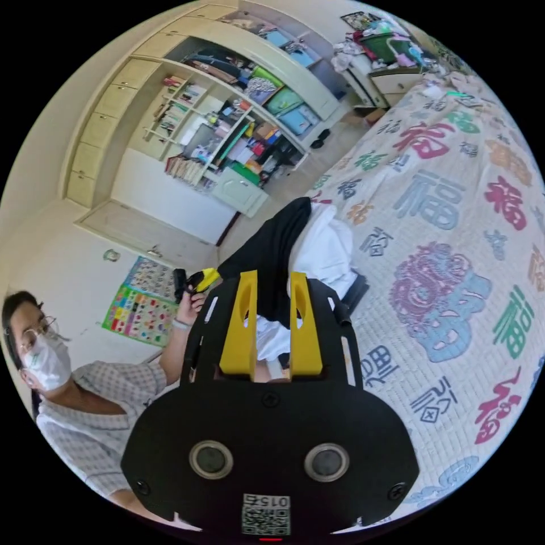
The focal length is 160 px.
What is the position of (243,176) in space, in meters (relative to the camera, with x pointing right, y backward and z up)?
(-0.356, -1.829, 1.302)

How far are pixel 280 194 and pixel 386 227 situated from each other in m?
1.781

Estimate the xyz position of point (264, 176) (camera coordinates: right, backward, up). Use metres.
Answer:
(-0.089, -2.228, 1.560)

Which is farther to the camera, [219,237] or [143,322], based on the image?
[219,237]

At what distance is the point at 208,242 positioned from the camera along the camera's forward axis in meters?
2.826

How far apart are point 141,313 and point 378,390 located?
161.3cm

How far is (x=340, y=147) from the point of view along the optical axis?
4.098ft

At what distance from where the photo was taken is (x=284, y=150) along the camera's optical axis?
1.591 meters

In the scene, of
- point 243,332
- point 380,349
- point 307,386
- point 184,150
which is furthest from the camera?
point 184,150

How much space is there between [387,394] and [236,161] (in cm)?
246.9

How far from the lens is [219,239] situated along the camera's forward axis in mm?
2861

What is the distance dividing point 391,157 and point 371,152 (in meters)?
0.120

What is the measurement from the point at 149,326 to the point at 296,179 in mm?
2137

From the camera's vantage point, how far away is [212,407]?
41 mm

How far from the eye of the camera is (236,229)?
253.9 cm

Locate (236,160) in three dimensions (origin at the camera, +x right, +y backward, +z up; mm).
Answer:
(-456, -1782, 1549)

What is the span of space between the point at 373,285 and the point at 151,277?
1.898 meters

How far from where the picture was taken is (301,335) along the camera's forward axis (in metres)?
0.071

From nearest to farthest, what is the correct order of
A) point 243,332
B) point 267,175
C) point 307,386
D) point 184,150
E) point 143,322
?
1. point 307,386
2. point 243,332
3. point 143,322
4. point 184,150
5. point 267,175

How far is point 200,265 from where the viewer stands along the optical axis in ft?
7.350

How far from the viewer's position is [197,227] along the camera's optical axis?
256.2 cm

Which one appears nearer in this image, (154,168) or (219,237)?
(154,168)

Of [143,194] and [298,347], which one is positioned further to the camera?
[143,194]
